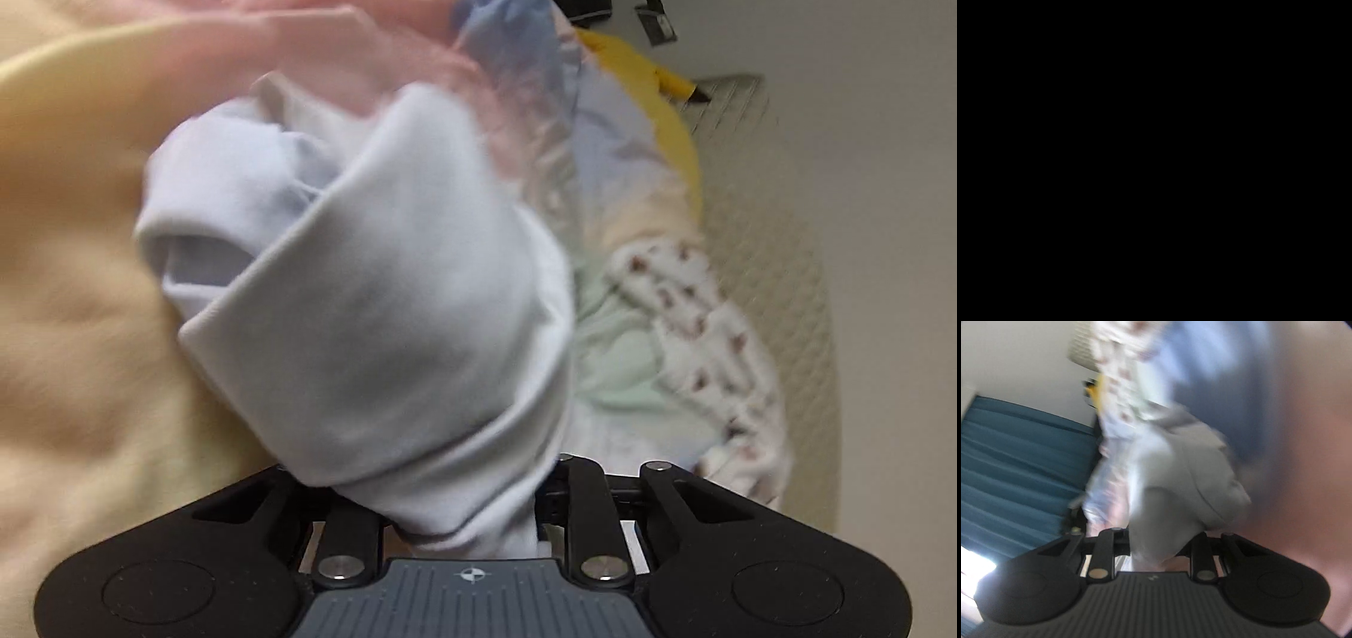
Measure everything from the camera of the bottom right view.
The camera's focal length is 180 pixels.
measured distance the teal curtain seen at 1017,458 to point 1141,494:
195 centimetres
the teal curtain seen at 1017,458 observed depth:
147 centimetres
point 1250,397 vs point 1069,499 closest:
point 1250,397
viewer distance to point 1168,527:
9 centimetres
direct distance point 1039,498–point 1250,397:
184 centimetres
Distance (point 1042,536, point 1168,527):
181 centimetres
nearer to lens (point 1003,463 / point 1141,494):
point 1141,494
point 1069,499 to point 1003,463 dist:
82 centimetres
